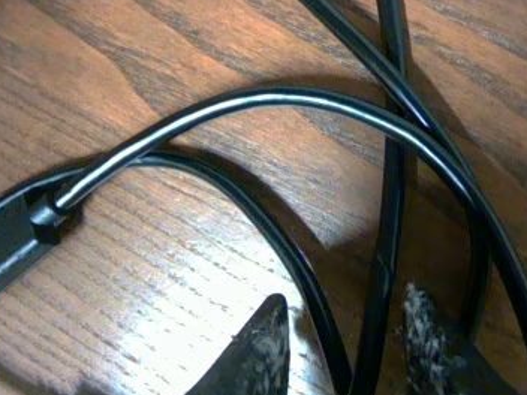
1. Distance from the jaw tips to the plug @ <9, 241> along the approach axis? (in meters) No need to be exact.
About 0.02 m.
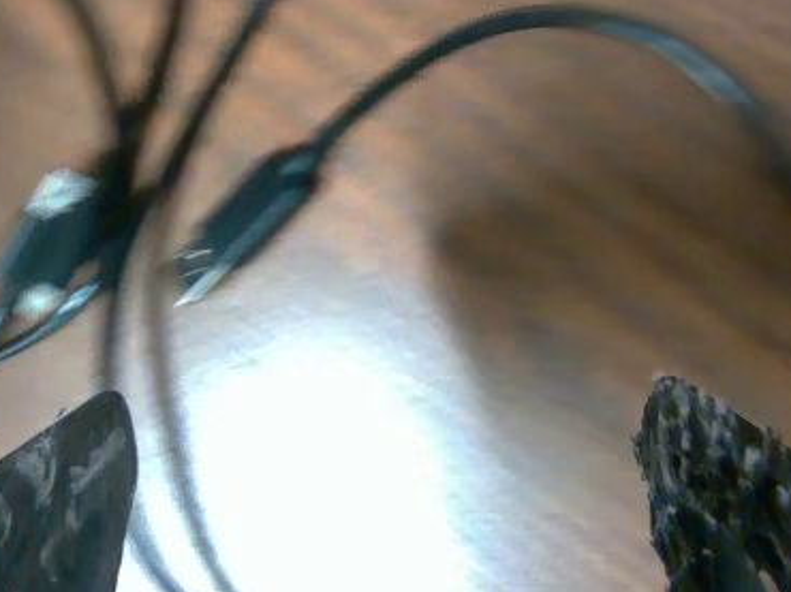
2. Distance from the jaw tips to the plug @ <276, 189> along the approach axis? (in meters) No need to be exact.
About 0.08 m.
